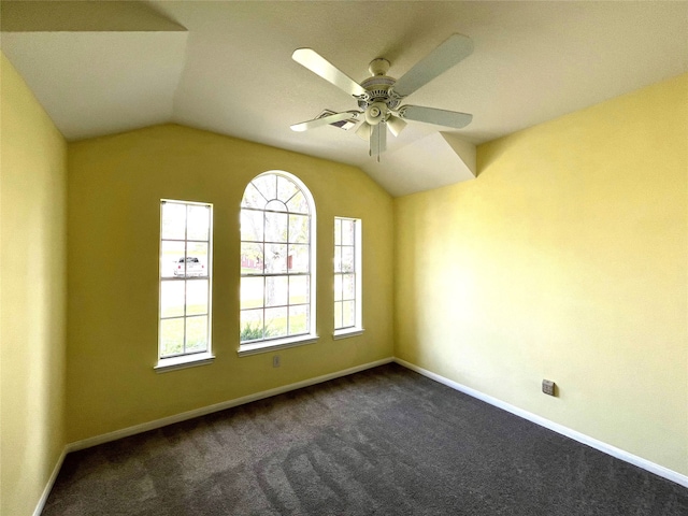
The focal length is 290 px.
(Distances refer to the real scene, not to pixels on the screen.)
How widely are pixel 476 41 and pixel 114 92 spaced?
2199 mm

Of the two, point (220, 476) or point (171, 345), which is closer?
point (220, 476)

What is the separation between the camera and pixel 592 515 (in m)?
1.72

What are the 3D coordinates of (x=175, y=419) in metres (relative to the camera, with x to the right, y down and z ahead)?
(-1.54, 1.48, 2.66)

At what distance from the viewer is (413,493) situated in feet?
6.15

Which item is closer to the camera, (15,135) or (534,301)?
(15,135)

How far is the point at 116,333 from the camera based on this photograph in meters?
2.44

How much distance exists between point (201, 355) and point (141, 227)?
1.31 metres

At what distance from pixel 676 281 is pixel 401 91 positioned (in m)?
2.26

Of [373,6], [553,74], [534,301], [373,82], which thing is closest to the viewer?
[373,6]

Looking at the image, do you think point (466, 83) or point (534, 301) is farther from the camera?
point (534, 301)

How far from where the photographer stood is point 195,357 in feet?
9.19

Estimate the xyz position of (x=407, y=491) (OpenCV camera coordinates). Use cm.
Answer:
(42, 152, 189)

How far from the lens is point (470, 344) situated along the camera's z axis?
330cm

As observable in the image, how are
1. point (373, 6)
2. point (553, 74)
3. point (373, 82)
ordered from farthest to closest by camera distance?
1. point (553, 74)
2. point (373, 82)
3. point (373, 6)

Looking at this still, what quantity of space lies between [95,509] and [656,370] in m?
3.79

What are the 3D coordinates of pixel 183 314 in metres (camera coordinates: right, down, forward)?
(-1.55, 0.54, 2.81)

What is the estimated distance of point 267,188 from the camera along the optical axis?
3.33 metres

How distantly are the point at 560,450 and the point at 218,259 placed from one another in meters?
3.36

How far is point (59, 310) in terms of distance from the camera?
2.11 m

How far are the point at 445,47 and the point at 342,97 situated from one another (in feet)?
3.62

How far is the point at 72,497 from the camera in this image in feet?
6.02

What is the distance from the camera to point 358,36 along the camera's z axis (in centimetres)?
159
